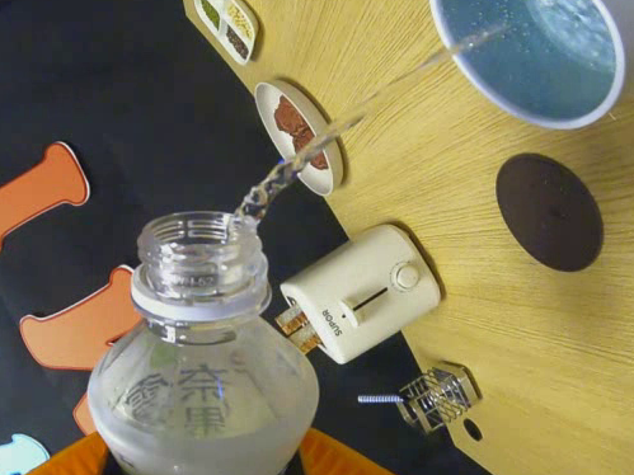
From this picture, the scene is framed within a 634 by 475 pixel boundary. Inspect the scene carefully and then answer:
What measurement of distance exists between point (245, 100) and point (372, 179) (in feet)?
1.27

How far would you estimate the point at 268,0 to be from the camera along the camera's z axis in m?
0.39

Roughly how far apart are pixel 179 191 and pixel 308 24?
0.45 m

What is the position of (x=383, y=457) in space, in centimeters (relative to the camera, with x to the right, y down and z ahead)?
(16.7, 50.8, 74.3)

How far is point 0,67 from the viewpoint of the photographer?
659mm

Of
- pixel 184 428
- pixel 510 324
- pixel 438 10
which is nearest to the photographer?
pixel 184 428

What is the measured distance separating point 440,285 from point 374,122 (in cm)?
22.1

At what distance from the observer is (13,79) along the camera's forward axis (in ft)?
2.19

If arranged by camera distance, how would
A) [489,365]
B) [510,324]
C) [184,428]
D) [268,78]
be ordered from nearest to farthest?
[184,428] < [510,324] < [489,365] < [268,78]

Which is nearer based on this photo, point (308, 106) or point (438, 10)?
point (438, 10)

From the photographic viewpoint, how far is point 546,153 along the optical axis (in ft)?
0.80

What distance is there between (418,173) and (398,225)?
0.11 meters

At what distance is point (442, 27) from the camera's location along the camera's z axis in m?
0.14

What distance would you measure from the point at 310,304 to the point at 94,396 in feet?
1.17

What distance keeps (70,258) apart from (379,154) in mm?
591

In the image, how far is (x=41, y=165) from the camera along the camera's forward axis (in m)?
0.68

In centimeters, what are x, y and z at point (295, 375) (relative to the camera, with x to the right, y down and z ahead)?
(-0.4, 4.0, 10.2)

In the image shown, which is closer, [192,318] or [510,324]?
[192,318]

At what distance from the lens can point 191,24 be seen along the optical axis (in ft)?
2.40

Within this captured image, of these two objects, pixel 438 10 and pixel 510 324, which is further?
pixel 510 324

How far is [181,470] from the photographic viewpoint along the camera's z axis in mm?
80

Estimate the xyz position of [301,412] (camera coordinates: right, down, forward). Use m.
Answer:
(-0.002, 0.050, 0.098)

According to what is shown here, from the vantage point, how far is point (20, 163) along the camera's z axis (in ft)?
2.20
